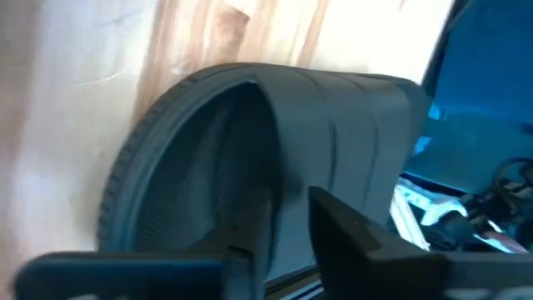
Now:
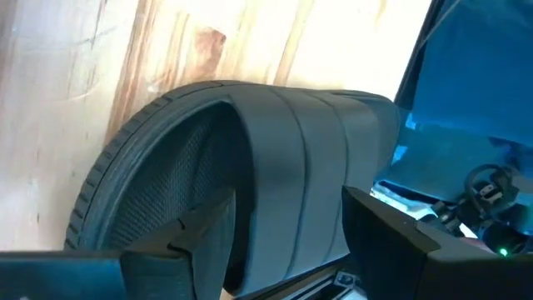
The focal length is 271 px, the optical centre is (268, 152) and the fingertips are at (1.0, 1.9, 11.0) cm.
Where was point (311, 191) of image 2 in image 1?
[336, 184]
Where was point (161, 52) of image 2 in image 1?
[184, 34]
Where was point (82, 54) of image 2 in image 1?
[108, 35]
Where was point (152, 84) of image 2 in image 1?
[177, 66]
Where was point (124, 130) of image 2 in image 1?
[152, 110]
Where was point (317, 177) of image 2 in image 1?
[342, 169]
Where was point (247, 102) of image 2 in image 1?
[274, 81]
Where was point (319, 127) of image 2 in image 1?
[346, 107]
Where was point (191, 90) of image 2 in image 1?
[217, 70]
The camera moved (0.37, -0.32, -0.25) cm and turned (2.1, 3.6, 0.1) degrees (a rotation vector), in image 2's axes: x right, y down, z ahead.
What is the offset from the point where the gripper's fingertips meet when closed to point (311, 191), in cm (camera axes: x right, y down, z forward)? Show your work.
Match in image 1: (336, 184)
Lens distortion: small
With the camera's turn undone = (336, 184) rotated by (-2.1, -3.6, -0.1) degrees = (319, 194)
Disparity in x = 319 - 311 = 8 px, too small to triangulate
Depth: about 13.5 cm
Right of the camera = (x - centre x) * depth / focal length = (311 - 268) * 13.5 / 271 = 2.1 cm
Down from the camera = (y - centre y) * depth / focal length = (191 - 152) * 13.5 / 271 = 1.9 cm
Offset = (right, down, depth) - fingertips = (2.1, 1.9, 13.5) - (1.0, 1.9, 11.0) = (1.1, 0.0, 2.5) cm
If I closed now, would that point be between the fingertips? no
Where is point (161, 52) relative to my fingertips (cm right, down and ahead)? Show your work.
Match in image 1: (184, 34)
Lens distortion: small
With the camera's turn undone = (184, 34) rotated by (-2.1, -3.6, -0.1) degrees = (166, 43)
Disparity in y = 43 - 52 = -9 px, too small to triangulate
Depth: about 11.4 cm
Right of the camera = (x - centre x) * depth / focal length = (161 - 268) * 11.4 / 271 = -4.5 cm
Down from the camera = (y - centre y) * depth / focal length = (52 - 152) * 11.4 / 271 = -4.2 cm
Offset = (right, down, depth) - fingertips = (-4.5, -4.2, 11.4) - (1.0, 1.9, 11.0) = (-5.5, -6.1, 0.4) cm
If I closed now, would that point be between the fingertips? no
